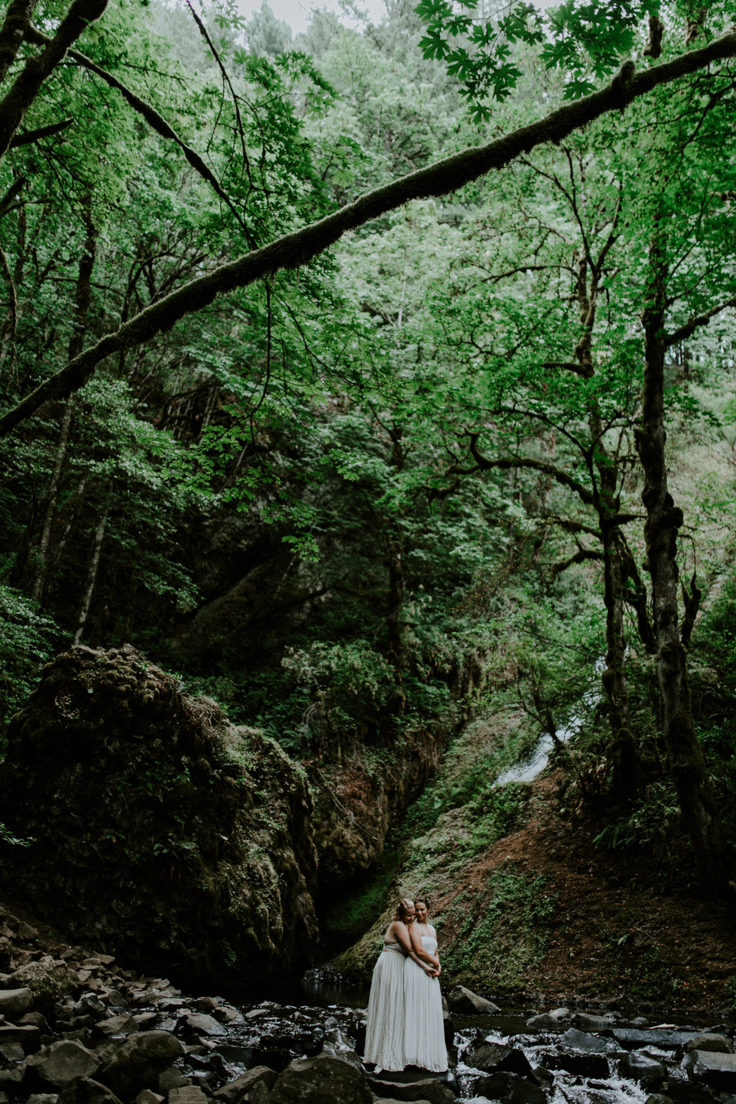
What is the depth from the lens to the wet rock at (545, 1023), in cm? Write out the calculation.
Edge pixels: (525, 1025), (561, 1024)
Real span across the line of sight ≈ 38.4 cm
Apparent span = √((561 - 525)² + (1025 - 1024)²) = 36 px
Focal length ≈ 620 px
Depth = focal length × real span / apparent span = 620 × 38.4 / 36 = 661.3 cm
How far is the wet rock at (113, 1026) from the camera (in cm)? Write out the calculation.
Edge pixels: (93, 1032), (136, 1022)
Real span across the line of sight ≈ 37.6 cm
Apparent span = √((136 - 93)² + (1032 - 1022)²) = 44 px
Depth = focal length × real span / apparent span = 620 × 37.6 / 44 = 529.8 cm
